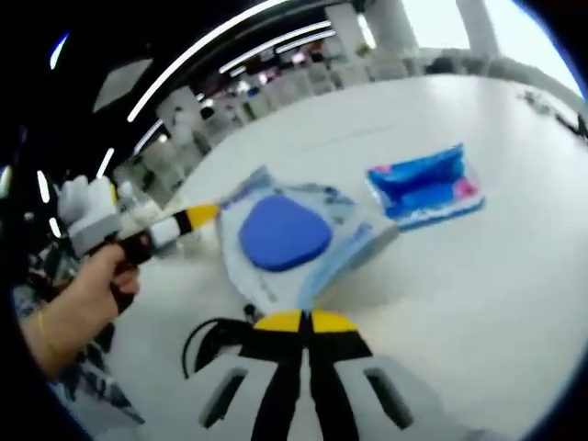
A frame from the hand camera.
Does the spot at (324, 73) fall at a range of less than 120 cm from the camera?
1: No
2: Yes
1

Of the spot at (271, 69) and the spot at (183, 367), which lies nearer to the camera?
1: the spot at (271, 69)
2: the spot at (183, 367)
2

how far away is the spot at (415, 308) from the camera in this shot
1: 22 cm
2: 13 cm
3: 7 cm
2

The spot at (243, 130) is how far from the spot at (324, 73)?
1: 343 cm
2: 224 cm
2

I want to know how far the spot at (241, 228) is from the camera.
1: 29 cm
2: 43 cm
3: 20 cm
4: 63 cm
3

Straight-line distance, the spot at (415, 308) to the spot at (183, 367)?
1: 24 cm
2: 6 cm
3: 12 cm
1

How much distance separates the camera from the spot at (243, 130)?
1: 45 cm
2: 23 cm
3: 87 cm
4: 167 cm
3

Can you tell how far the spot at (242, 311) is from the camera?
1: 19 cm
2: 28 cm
1

